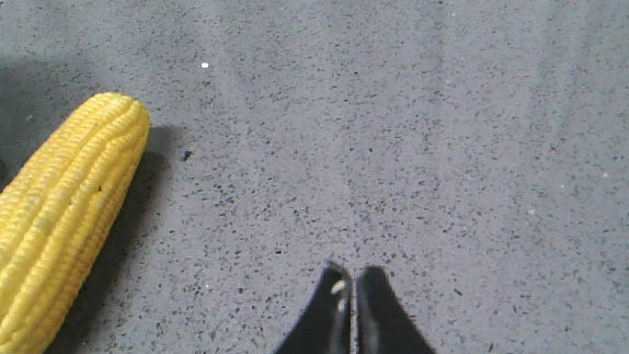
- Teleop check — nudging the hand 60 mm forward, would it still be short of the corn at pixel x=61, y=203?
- Yes
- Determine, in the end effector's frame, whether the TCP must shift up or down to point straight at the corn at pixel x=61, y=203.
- Move down.
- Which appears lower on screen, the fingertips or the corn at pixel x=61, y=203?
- The fingertips are lower in the frame.
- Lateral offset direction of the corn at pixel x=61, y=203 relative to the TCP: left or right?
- Easy: left.
